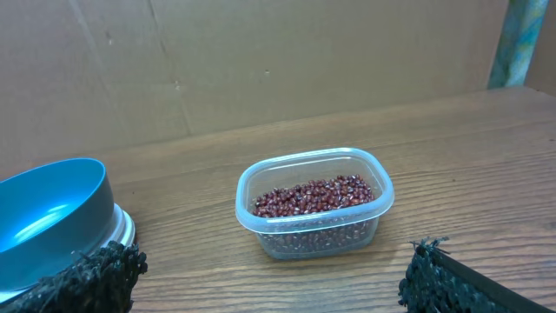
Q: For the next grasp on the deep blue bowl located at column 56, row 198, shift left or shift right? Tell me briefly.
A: The deep blue bowl lies to the gripper's left.
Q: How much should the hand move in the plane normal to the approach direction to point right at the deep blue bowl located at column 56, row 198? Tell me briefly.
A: You'd move 29.3 cm left and 13.6 cm down.
